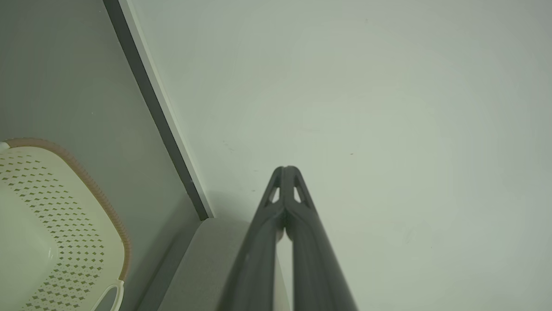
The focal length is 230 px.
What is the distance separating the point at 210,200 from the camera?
0.800 meters

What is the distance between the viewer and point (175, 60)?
572mm

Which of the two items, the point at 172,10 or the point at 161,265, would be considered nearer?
the point at 172,10

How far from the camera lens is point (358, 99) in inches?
21.25

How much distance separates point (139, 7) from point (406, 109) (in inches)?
25.94

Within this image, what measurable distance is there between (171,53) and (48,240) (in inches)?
18.26

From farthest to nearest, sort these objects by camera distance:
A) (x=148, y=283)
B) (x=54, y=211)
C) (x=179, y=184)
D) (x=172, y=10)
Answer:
(x=179, y=184), (x=148, y=283), (x=172, y=10), (x=54, y=211)

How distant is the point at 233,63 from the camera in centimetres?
56.7

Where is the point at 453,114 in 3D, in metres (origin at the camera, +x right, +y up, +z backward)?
(0.411, 0.095, -0.504)

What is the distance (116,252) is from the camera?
0.393 m

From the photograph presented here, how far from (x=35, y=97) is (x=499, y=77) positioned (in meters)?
0.919

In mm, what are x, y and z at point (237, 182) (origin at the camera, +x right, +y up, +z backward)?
(-127, -90, -753)

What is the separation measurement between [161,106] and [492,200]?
3.147ft

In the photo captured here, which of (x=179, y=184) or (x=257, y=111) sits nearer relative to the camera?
(x=257, y=111)

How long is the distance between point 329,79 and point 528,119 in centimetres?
46.3

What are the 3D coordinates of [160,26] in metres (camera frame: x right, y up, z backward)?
(-0.270, 0.301, -0.537)

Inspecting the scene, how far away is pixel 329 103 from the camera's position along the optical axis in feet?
1.859

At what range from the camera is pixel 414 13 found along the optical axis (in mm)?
446

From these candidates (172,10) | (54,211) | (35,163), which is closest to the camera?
(35,163)

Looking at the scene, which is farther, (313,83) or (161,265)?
(161,265)

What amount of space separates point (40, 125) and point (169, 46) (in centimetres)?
31.1

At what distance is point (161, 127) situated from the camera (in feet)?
2.189

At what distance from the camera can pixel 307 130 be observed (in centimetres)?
61.1
